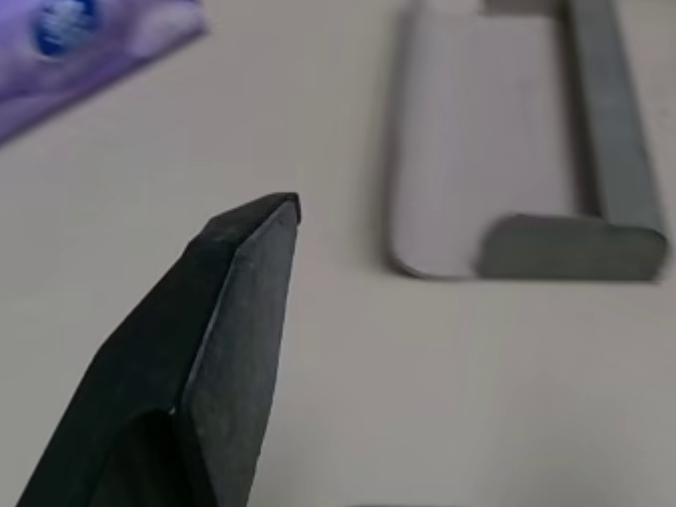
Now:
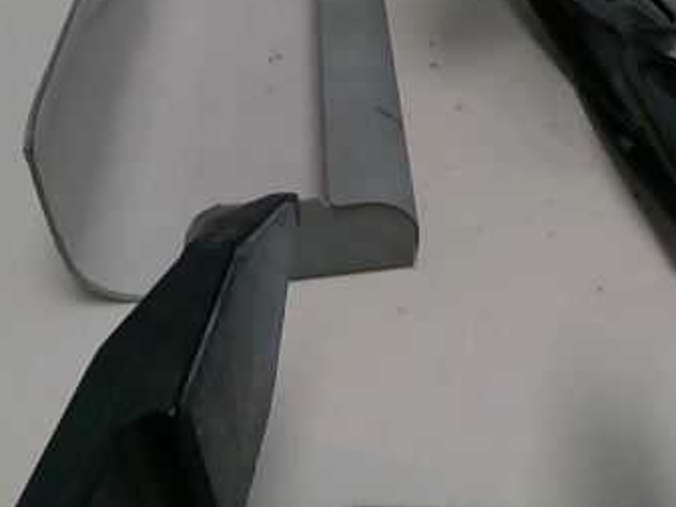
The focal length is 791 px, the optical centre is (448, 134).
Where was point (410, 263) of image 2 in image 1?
[650, 278]
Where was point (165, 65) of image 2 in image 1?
[432, 83]
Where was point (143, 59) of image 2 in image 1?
[417, 77]
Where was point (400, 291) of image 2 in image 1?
[651, 303]
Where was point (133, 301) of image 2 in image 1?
[429, 279]
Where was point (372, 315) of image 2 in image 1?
[627, 318]
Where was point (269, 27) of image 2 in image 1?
[518, 59]
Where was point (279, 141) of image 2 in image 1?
[537, 162]
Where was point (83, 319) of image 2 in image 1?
[392, 288]
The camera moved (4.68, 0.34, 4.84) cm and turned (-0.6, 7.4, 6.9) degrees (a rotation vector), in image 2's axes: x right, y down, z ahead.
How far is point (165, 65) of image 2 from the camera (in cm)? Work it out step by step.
Match in image 1: (432, 83)
Lens distortion: small
With the camera's turn undone = (432, 83) rotated by (0.6, -7.4, -6.9) degrees = (323, 83)
Parallax in x = 323 − 165 = 158 px
Pixels from centre = 323 − 448 = -125 px
Depth = (focal length × move right − pixels from centre × move ahead) ÷ parallax = (791 × 4.68 − (-125) × 4.84) ÷ 158 = (3701.88 − (-605)) ÷ 158 = 4306.88 ÷ 158 = 27.3 cm
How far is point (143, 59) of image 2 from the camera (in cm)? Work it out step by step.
Match in image 1: (417, 77)
Lens distortion: small
With the camera's turn undone = (417, 77) rotated by (0.6, -7.4, -6.9) degrees = (306, 78)
Parallax in x = 306 − 143 = 163 px
Pixels from centre = 306 − 448 = -142 px
Depth = (focal length × move right − pixels from centre × move ahead) ÷ parallax = (791 × 4.68 − (-142) × 4.84) ÷ 163 = (3701.88 − (-687.28)) ÷ 163 = 4389.16 ÷ 163 = 26.9 cm
